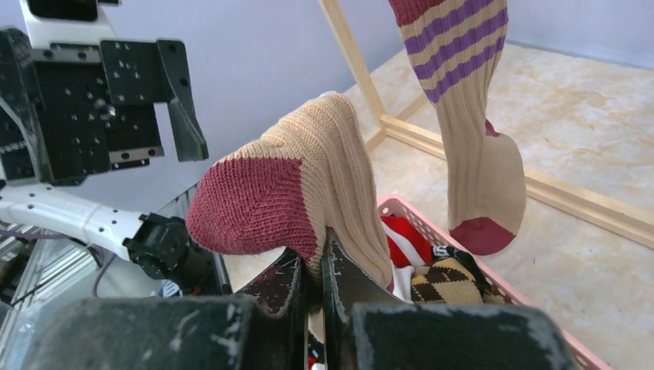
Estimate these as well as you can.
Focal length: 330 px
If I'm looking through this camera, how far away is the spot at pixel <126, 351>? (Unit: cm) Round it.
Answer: 3 centimetres
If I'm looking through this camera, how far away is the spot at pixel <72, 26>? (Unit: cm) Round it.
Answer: 24 centimetres
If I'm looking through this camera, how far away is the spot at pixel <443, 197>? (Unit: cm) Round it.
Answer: 50 centimetres
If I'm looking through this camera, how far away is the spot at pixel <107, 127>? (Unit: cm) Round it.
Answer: 25 centimetres
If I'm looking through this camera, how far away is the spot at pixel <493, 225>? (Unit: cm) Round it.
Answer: 35 centimetres
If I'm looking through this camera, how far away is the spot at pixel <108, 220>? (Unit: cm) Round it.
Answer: 50 centimetres
